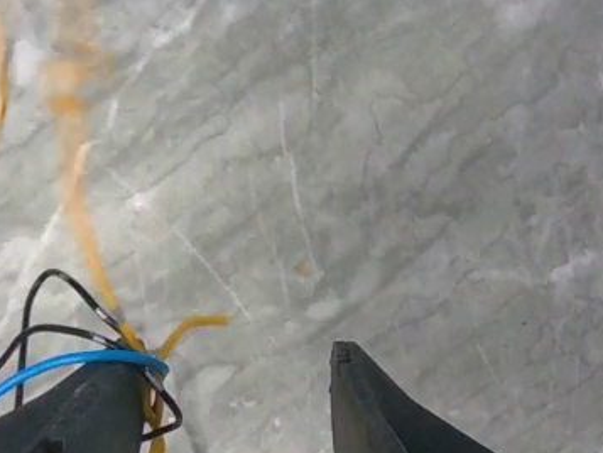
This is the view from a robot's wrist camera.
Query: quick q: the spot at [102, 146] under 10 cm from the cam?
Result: no
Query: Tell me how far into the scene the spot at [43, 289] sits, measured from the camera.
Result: 21.2 cm
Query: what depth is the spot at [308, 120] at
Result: 20.2 cm
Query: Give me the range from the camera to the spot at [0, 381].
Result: 21.6 cm
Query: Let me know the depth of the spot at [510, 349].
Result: 20.6 cm
